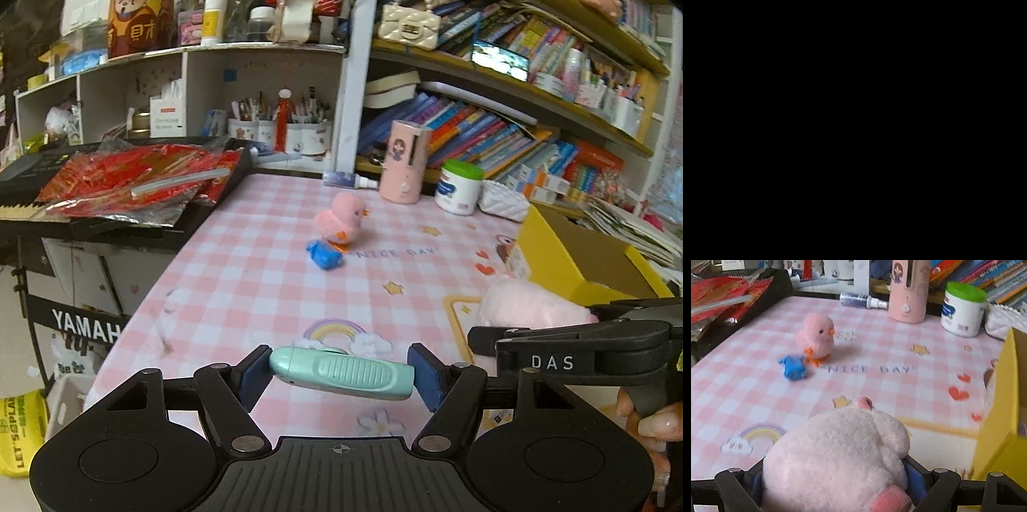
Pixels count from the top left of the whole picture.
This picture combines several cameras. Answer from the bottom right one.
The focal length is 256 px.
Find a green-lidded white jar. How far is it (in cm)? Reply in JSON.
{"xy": [964, 308], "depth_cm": 45.7}
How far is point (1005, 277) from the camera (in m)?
0.51
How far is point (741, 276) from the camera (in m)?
0.64
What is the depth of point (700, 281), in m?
0.66
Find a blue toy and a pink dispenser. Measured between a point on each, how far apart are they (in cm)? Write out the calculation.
Blue toy: at (793, 370), depth ~ 37.9 cm
Pink dispenser: at (909, 285), depth ~ 47.7 cm
Difference across the image ~ 28.8 cm
Depth difference = 47.7 - 37.9 = 9.8 cm
Distance = sqrt(difference across the image**2 + depth difference**2) = sqrt(28.8**2 + 9.8**2) = 30.4 cm
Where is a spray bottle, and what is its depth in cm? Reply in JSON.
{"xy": [863, 300], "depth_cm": 58.5}
